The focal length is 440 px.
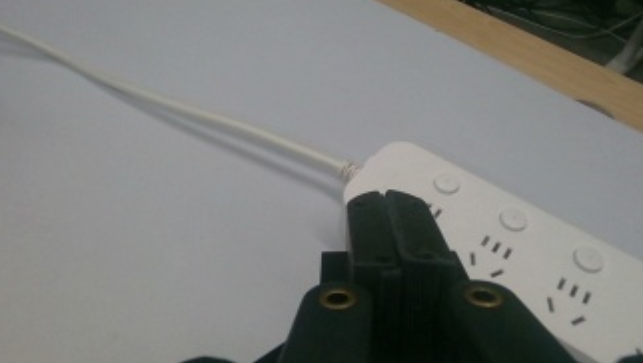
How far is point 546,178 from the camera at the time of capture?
0.968 ft

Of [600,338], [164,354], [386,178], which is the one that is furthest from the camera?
[386,178]

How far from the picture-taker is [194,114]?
1.032 feet

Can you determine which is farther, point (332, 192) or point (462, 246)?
point (332, 192)

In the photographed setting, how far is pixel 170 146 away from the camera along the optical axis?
1.010 feet

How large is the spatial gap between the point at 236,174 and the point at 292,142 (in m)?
0.044

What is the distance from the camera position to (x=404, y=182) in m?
0.248

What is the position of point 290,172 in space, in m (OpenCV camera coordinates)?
(-0.020, -0.006, 0.293)

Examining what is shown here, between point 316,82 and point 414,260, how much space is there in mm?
296

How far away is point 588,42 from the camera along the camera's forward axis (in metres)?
1.576

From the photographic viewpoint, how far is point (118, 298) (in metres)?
0.235

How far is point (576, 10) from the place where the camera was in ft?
5.596

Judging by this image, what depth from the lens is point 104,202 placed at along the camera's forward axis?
276mm

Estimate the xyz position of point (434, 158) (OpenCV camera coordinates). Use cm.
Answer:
(6.8, -1.4, 26.1)

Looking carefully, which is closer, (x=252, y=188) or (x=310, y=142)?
(x=252, y=188)

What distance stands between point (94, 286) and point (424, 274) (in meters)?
0.221

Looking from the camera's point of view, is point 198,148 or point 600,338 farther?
point 198,148

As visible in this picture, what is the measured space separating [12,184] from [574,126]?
39.8 cm

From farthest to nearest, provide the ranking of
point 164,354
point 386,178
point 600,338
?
point 386,178, point 164,354, point 600,338

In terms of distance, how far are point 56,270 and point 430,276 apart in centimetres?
24.0

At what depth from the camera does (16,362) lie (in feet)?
0.697

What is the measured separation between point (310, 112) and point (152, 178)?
4.81 inches

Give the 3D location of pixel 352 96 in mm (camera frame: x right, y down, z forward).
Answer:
(25, -67, 345)
